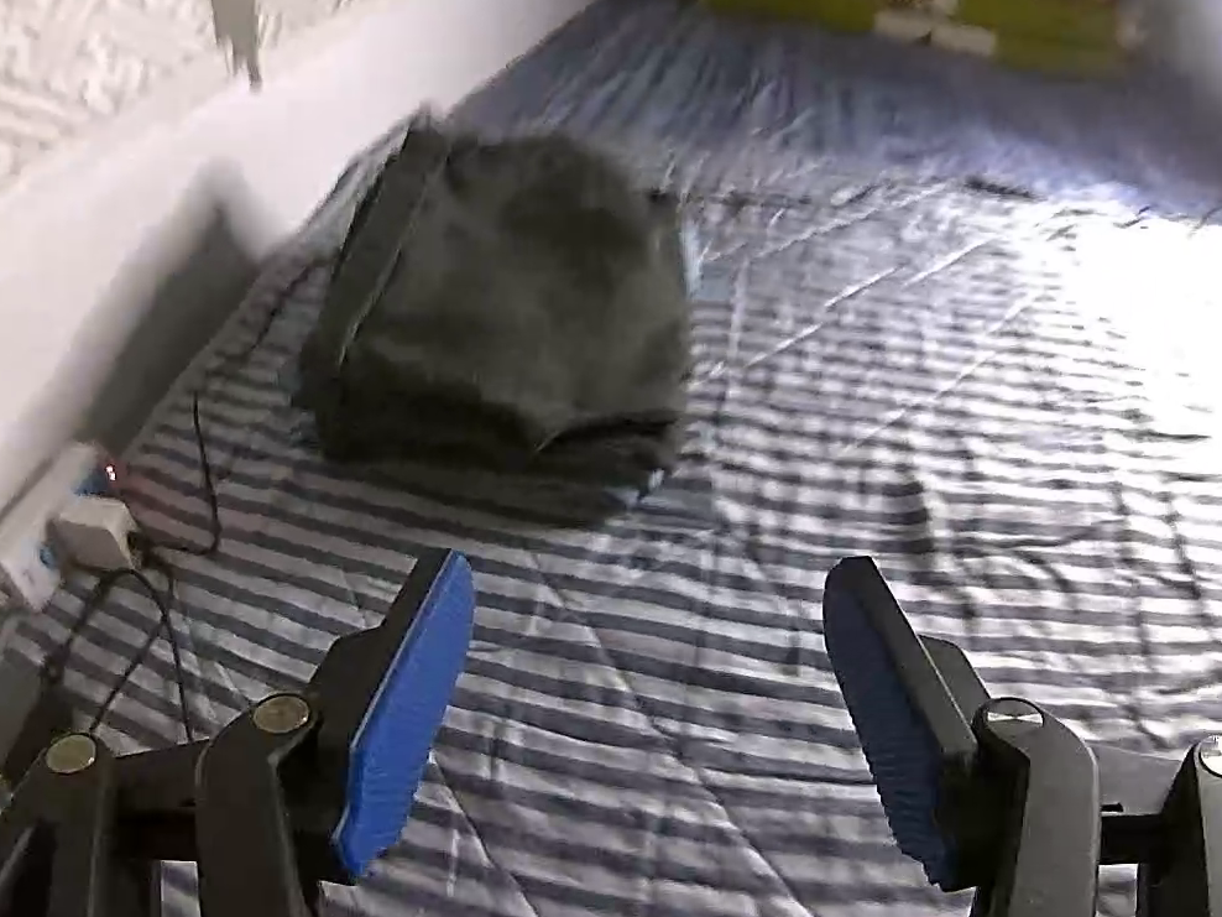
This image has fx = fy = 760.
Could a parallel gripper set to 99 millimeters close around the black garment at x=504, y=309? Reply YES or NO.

NO

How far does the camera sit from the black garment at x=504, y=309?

about 485 millimeters

